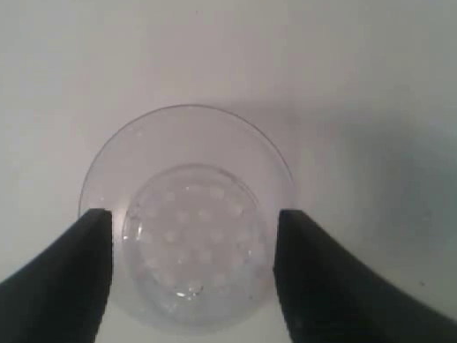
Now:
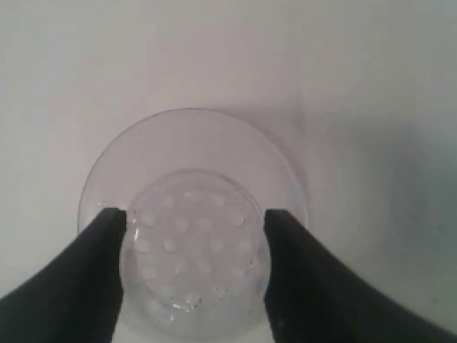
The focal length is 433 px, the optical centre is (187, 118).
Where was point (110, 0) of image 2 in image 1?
[106, 1]
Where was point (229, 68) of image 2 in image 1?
[223, 65]
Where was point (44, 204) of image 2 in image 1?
[47, 200]
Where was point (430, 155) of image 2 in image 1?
[418, 146]
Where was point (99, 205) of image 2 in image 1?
[101, 199]
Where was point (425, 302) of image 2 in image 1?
[414, 287]
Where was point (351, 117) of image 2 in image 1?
[342, 111]
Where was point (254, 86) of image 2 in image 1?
[248, 83]
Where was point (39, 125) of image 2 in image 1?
[40, 124]
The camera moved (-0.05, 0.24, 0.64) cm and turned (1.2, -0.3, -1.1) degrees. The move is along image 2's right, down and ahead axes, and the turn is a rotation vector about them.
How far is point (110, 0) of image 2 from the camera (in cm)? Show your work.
Match in image 1: (106, 1)
Lens distortion: small
Corrected for the turn = (106, 1) rotated by (-1.2, 0.3, 1.1) degrees = (111, 9)
Disparity in y = 9 − 0 = 9 px, too small to triangulate
Depth by eye ≈ 18.9 cm
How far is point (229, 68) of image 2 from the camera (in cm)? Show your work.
Match in image 1: (223, 65)
Lens distortion: small
Corrected for the turn = (223, 65) rotated by (-1.2, 0.3, 1.1) degrees = (226, 75)
Disparity in y = 75 − 68 = 7 px, too small to triangulate
Depth by eye ≈ 18.8 cm
